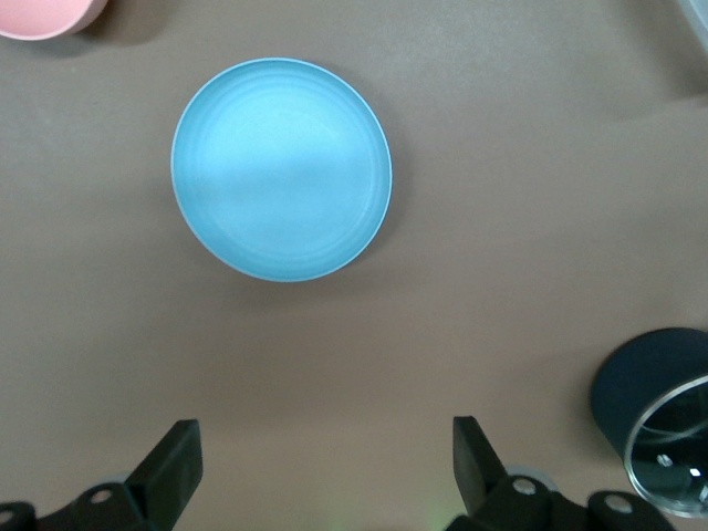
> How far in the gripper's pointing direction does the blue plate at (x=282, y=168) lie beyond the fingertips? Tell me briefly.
25.8 centimetres.
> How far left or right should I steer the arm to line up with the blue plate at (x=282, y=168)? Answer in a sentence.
It's 5.7 centimetres left.
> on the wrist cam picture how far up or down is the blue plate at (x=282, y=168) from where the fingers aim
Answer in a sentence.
Jog 12.4 centimetres up.
